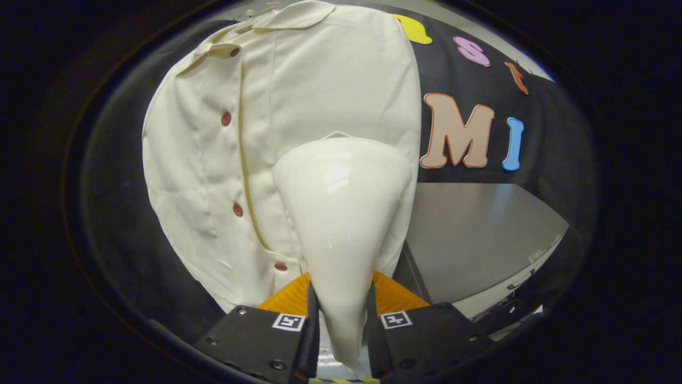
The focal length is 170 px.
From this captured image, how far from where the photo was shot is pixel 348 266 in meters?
0.10

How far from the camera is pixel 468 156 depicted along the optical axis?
49.8 centimetres

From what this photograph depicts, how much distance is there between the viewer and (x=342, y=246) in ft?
0.32

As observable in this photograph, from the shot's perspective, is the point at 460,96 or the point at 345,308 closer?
the point at 345,308

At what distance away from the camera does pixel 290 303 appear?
3.19 inches

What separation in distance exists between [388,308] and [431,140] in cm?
55.5

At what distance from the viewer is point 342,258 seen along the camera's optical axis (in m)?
0.10

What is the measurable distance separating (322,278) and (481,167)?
0.73 meters

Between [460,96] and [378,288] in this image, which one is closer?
[378,288]

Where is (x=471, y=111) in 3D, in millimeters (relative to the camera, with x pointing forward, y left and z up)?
(411, -453, 352)

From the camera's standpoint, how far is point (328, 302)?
9.4 cm

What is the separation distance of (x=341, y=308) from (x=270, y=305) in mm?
47

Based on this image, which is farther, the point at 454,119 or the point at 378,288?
the point at 454,119

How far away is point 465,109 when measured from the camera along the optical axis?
1.346ft

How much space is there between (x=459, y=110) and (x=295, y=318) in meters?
0.68

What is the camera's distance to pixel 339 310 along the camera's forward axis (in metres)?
0.09

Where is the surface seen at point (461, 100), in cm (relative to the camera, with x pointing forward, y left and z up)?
(39.6, -40.2, 38.8)
